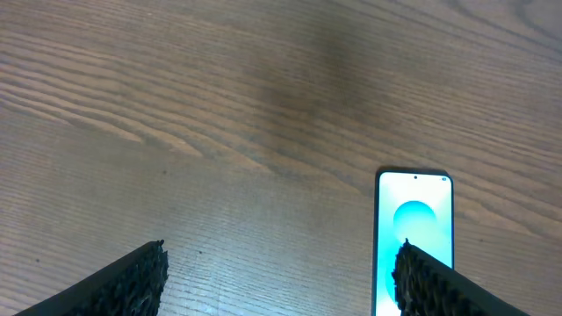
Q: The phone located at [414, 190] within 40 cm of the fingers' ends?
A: yep
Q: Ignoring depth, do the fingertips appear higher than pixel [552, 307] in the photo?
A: yep
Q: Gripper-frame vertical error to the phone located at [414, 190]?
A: 8.0 cm down
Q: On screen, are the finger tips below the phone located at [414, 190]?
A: yep
